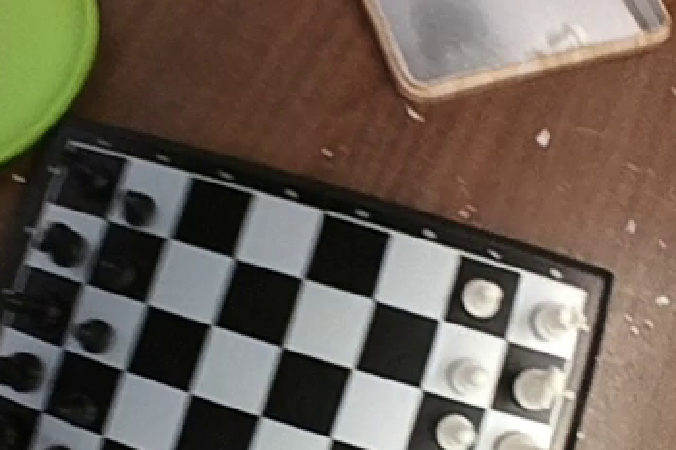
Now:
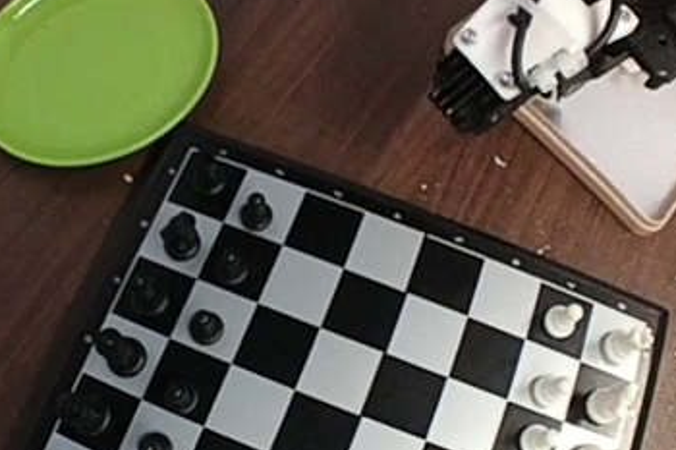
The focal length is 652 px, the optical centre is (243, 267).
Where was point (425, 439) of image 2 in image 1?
[332, 437]
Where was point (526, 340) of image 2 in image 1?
[442, 322]
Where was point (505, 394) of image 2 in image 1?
[418, 384]
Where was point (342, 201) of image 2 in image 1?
[230, 183]
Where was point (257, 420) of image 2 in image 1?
[155, 427]
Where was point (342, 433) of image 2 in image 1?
[243, 436]
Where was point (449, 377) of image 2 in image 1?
[354, 369]
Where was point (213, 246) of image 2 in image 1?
[98, 246]
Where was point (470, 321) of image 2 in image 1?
[377, 305]
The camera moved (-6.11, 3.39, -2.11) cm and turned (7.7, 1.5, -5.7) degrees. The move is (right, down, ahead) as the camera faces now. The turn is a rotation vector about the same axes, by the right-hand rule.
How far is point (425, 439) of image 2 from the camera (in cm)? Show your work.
In image 1: (332, 437)
Lens distortion: too large to triangulate
Depth by eye ≈ 28.2 cm
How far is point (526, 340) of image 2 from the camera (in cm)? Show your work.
In image 1: (442, 322)
Lens distortion: too large to triangulate
Depth by eye ≈ 29.4 cm
